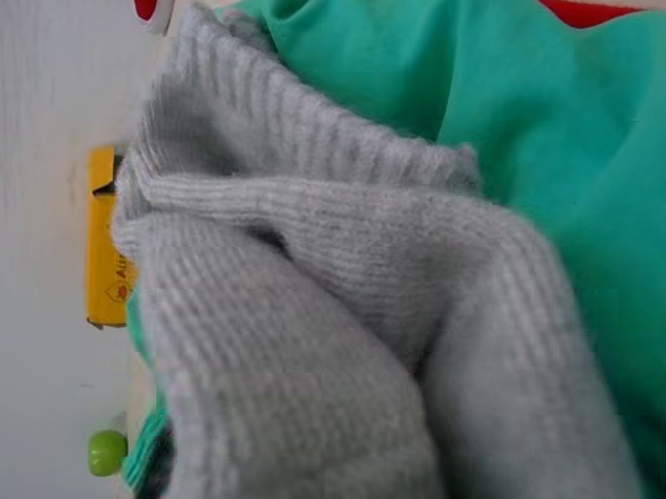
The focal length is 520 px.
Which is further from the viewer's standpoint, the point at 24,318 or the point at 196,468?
the point at 24,318

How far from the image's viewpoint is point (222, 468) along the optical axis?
6.3 cm

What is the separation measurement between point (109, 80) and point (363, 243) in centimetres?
65.3

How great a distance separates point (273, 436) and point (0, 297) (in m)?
0.741

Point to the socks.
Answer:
(338, 348)

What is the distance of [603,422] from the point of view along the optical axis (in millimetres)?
76

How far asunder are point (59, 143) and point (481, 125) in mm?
666

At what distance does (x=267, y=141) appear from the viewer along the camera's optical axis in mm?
90

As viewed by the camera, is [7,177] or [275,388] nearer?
[275,388]

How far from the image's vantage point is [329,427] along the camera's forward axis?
0.075 m

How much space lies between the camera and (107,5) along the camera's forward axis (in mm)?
586

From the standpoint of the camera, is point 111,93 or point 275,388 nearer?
point 275,388

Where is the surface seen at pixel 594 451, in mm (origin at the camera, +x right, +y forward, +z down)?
(38, 74, 29)

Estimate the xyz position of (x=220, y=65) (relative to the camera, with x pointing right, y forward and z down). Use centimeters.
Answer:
(-2.0, 9.0, -3.2)

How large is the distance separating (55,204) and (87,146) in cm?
8.8

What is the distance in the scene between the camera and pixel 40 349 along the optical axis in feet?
2.379

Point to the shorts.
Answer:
[614, 176]

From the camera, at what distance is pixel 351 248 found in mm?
68

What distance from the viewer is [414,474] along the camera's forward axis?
0.254 feet
